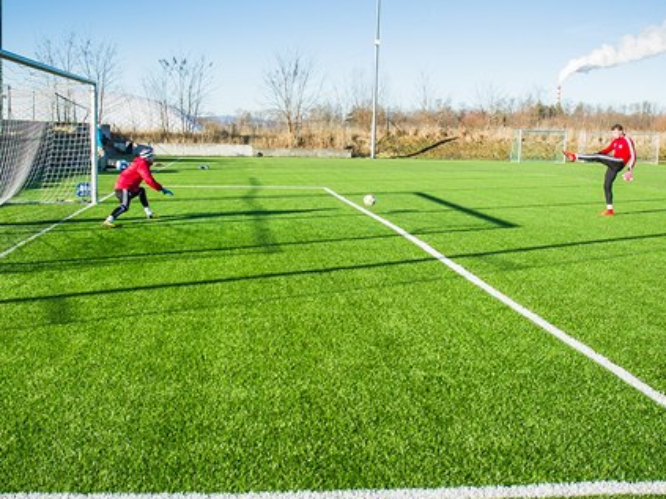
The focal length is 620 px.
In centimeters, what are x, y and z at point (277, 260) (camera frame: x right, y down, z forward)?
(-74, 15, 839)

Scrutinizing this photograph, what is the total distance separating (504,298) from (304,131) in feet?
153

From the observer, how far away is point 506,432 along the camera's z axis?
11.7 ft

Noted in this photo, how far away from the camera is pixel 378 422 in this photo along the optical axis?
3.67 meters

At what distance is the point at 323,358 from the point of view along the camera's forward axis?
473cm

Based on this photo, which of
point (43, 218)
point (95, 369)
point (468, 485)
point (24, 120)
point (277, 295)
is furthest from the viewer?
point (24, 120)

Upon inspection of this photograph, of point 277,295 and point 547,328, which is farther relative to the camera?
point 277,295

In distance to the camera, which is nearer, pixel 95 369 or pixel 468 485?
pixel 468 485

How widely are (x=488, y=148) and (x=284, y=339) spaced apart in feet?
162

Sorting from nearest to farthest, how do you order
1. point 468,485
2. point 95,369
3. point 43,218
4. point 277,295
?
point 468,485 < point 95,369 < point 277,295 < point 43,218

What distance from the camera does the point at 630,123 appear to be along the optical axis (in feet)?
231

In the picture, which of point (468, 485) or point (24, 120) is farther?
point (24, 120)

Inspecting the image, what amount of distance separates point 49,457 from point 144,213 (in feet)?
33.9

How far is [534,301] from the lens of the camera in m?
6.40

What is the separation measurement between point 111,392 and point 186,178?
753 inches

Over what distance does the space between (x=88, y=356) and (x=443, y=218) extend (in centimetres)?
923

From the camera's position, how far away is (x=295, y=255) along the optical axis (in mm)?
8714

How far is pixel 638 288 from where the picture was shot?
7013 millimetres

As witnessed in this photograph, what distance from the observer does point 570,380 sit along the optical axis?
14.2ft

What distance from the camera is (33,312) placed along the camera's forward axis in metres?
5.84

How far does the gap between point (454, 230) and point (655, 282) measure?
13.9 ft

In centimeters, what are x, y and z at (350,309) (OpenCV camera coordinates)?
(17, 58, 606)

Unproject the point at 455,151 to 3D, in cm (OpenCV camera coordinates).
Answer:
(1019, -808, 5081)
